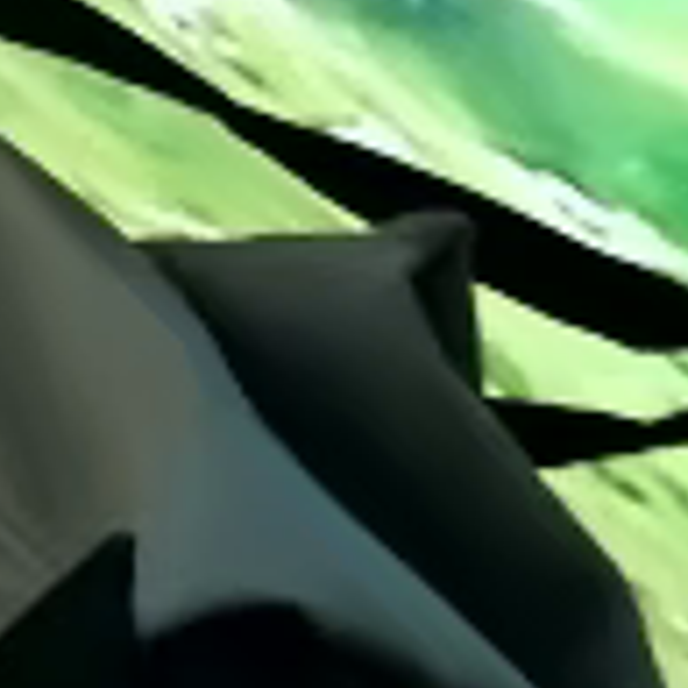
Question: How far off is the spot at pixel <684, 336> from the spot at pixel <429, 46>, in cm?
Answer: around 4.5 cm

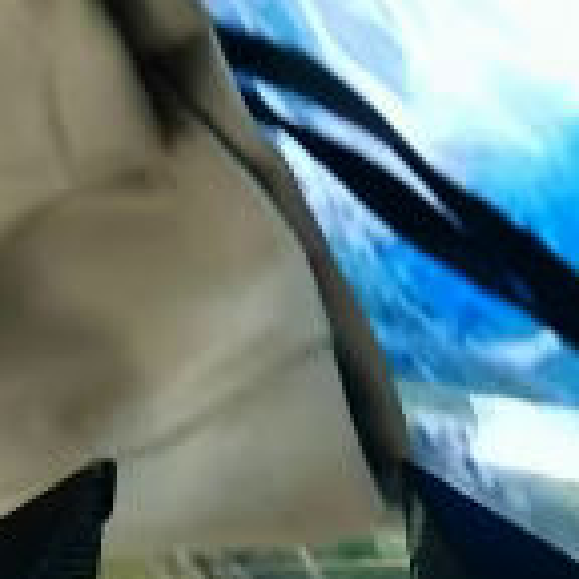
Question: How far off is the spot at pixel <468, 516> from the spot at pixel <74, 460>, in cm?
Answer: around 13.3 cm

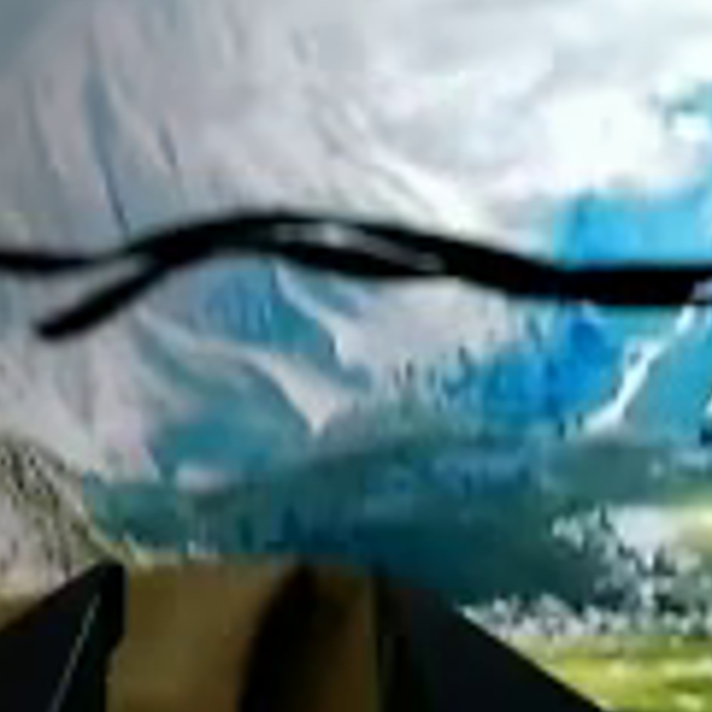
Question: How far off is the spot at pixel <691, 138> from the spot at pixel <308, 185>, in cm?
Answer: around 9.4 cm

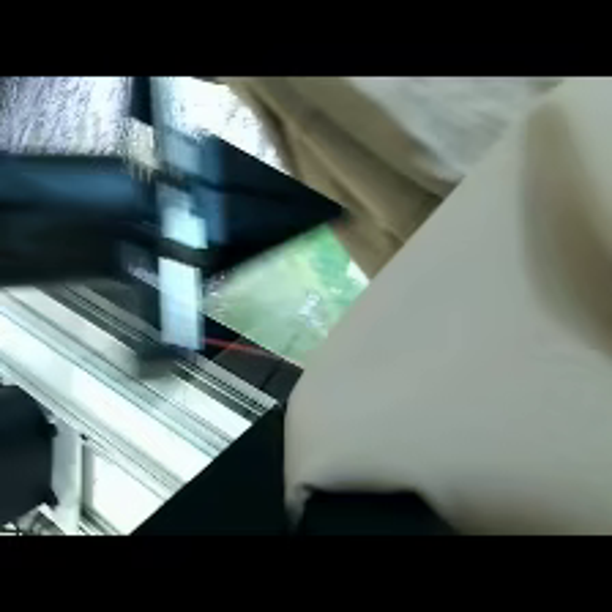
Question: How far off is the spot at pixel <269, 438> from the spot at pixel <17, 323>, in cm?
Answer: around 64.5 cm

